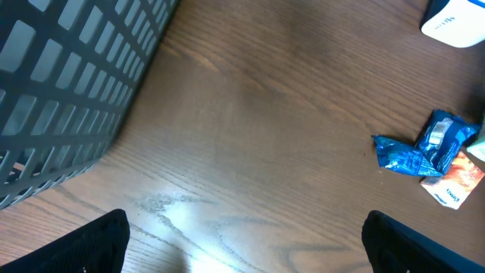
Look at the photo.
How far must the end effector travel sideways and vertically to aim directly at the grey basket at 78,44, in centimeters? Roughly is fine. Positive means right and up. (-12, 5)
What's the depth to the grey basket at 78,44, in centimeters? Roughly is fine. 18
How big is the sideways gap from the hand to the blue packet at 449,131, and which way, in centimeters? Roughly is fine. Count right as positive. 30
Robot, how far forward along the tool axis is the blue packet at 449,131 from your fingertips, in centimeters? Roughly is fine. 25
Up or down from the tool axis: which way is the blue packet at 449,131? down
